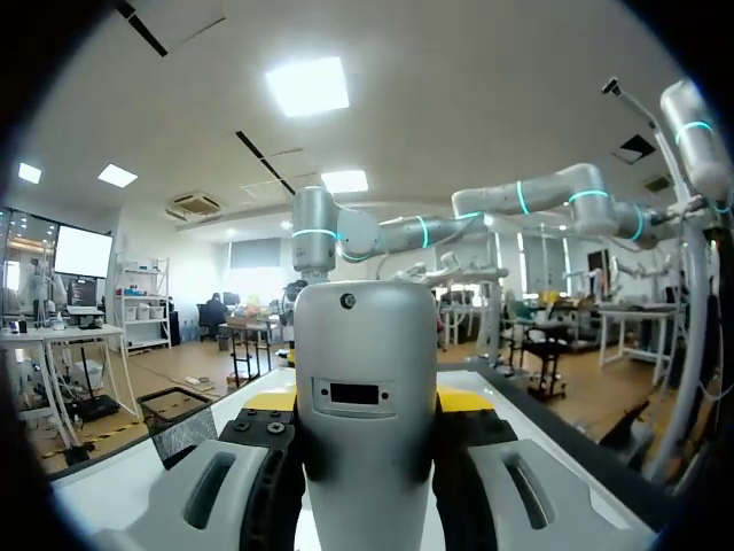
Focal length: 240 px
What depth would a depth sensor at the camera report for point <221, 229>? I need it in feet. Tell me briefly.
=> About 14.1 ft from the camera.
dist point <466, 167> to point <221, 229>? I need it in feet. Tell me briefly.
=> My estimate is 15.3 ft.
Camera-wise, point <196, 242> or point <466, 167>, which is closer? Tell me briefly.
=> Point <466, 167> sits closer.
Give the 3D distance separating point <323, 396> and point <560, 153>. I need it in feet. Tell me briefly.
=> Around 11.3 ft, point to point.
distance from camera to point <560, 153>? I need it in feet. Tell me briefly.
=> Somewhere near 6.5 ft.
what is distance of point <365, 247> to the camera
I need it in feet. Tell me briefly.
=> About 1.8 ft.
